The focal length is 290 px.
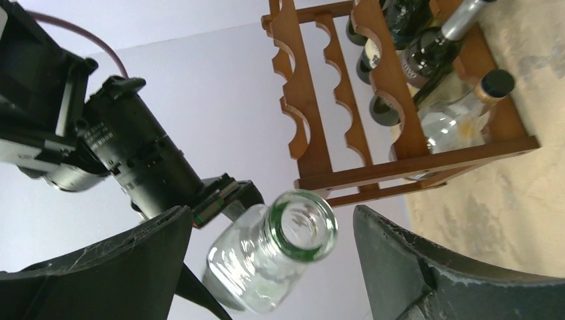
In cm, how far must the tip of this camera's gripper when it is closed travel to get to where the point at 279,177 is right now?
57.5

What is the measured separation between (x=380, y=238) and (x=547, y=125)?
31.1 cm

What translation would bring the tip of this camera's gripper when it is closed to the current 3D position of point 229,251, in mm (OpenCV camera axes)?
(-25, 25, 14)

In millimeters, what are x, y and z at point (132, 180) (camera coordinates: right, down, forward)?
(-125, 14, 231)

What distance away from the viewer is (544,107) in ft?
0.968

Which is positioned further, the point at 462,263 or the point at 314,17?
the point at 314,17

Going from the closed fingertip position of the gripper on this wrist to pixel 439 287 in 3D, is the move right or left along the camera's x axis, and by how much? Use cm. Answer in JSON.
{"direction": "right", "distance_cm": 4.2}

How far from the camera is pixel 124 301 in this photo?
0.282 feet

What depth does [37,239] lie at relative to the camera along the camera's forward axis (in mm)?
704

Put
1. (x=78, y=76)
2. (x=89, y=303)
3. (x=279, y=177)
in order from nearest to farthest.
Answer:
(x=89, y=303)
(x=78, y=76)
(x=279, y=177)

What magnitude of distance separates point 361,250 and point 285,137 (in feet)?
2.022

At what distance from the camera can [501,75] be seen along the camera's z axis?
0.284 m

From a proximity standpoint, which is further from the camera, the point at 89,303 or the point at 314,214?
the point at 314,214

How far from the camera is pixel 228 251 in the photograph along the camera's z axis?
16.3 centimetres

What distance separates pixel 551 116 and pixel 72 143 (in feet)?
1.406

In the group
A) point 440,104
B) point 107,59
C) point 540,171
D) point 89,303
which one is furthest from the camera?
point 107,59

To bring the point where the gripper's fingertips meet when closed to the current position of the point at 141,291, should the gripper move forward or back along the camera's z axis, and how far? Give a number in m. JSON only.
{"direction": "back", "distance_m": 0.052}

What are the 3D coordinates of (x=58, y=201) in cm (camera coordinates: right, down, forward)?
(-57.5, 9.8, 71.4)

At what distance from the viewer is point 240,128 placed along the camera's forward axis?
0.744 metres

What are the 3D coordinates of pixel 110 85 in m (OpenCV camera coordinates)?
(-0.142, -0.062, 0.229)

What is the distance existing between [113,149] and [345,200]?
37.6cm

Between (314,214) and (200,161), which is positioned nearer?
(314,214)

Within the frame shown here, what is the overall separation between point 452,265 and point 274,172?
658mm

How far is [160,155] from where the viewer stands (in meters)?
0.236

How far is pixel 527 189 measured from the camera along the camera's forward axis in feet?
1.096

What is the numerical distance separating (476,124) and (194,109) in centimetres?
63.3

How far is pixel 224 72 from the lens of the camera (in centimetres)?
76.6
